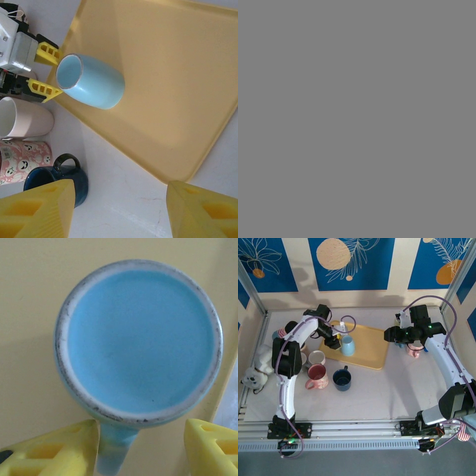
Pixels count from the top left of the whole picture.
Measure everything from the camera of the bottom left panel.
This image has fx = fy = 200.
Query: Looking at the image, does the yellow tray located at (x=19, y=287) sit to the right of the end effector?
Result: Nope.
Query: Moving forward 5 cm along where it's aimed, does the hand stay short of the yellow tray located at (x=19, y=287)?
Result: Yep.
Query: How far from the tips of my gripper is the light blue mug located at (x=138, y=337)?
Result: approx 1.9 in
